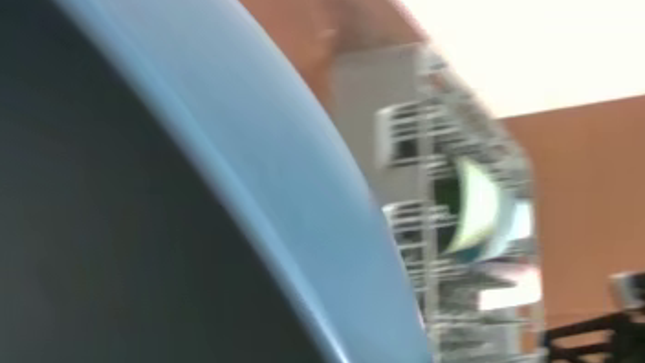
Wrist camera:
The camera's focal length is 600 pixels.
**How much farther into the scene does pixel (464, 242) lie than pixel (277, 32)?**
Around 4.0 inches

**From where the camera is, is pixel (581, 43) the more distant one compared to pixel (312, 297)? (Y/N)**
Y

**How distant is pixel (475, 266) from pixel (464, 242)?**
Around 6.1 inches

